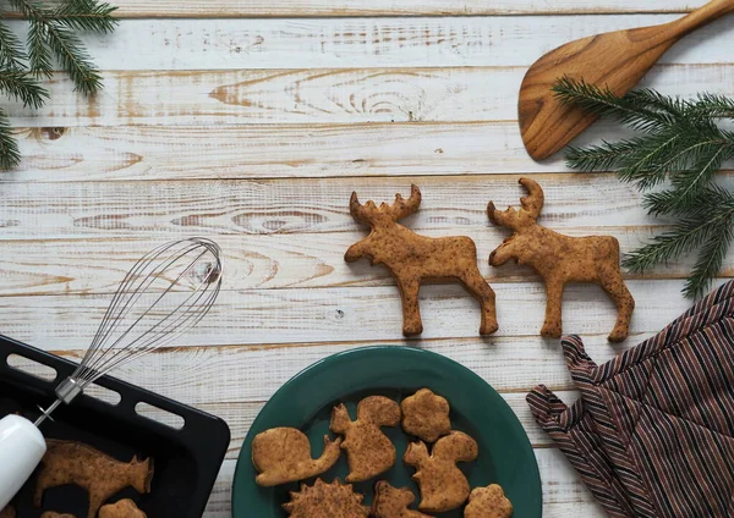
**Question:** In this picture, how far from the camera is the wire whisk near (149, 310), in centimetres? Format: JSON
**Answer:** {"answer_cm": 82.9}

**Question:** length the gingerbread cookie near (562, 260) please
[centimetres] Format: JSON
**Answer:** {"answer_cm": 13.5}

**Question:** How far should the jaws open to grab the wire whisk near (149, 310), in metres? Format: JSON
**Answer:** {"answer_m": 0.057}

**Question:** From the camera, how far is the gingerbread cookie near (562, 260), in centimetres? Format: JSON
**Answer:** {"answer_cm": 84.1}

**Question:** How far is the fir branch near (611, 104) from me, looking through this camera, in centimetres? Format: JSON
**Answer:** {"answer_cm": 84.9}

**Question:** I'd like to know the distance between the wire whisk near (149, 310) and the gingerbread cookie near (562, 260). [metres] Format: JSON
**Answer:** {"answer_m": 0.304}

